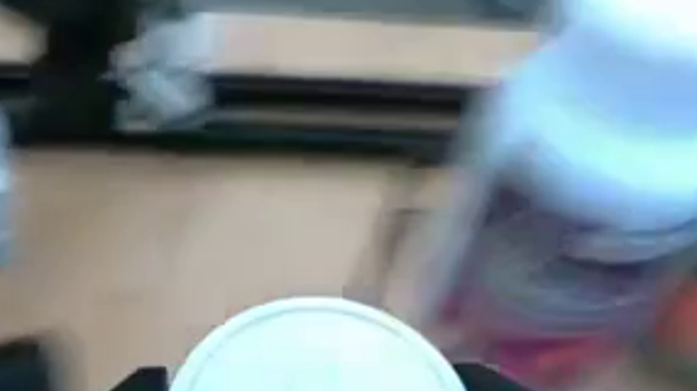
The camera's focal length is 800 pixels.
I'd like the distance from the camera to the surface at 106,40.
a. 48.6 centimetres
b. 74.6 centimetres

a.

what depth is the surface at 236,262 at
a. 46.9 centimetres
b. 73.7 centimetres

a.

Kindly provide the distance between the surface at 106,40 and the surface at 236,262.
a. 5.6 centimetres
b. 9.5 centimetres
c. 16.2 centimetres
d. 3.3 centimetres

c.

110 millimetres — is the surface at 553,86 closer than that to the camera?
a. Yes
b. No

b.

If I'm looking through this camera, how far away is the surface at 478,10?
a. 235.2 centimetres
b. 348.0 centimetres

a.

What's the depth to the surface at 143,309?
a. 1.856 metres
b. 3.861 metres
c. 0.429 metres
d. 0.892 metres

c.

